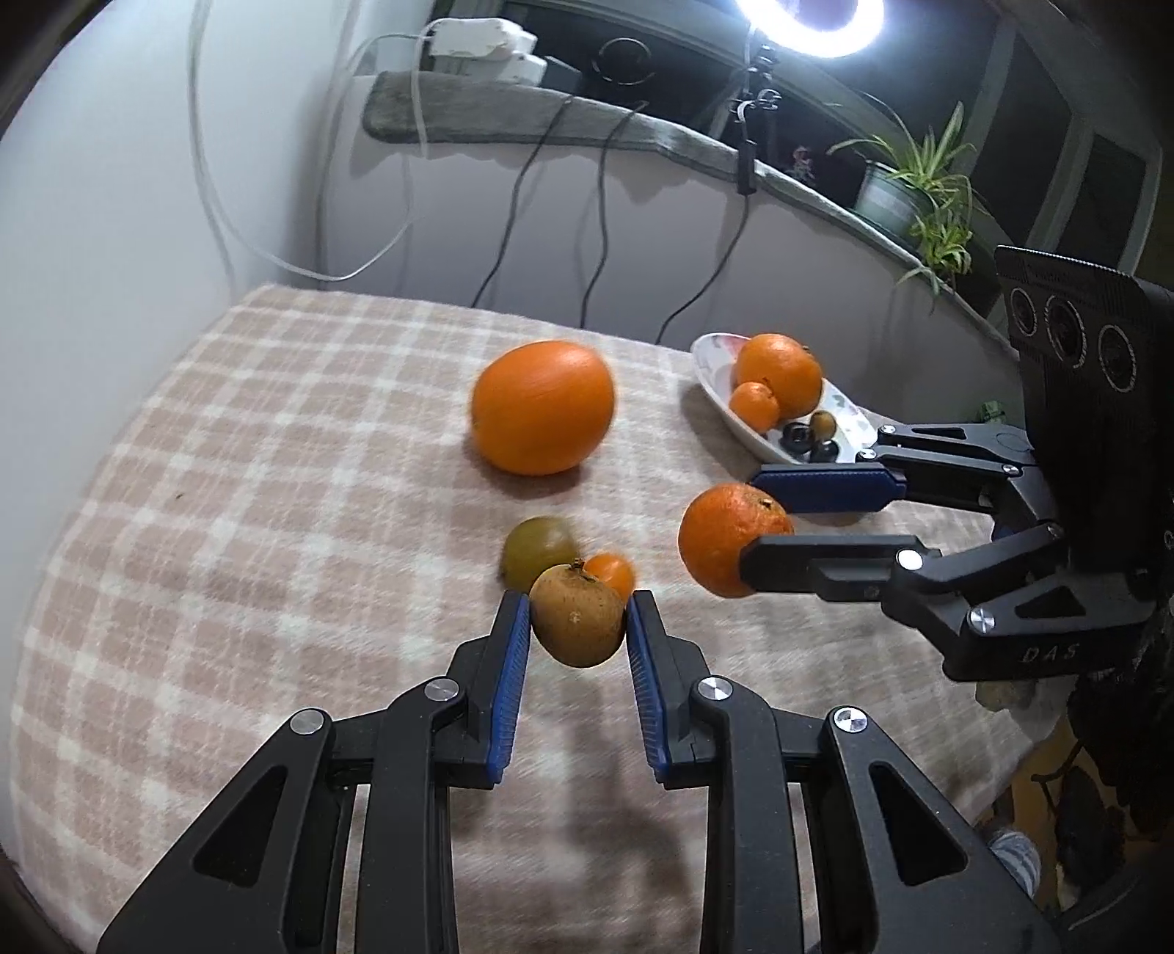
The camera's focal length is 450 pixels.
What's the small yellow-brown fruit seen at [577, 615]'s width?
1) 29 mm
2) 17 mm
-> 1)
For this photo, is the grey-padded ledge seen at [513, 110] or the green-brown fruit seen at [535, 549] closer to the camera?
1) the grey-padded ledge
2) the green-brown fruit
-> 2)
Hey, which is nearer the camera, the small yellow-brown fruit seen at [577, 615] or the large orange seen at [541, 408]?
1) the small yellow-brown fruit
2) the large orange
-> 1)
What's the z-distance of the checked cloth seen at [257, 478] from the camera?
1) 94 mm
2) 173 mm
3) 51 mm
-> 2)
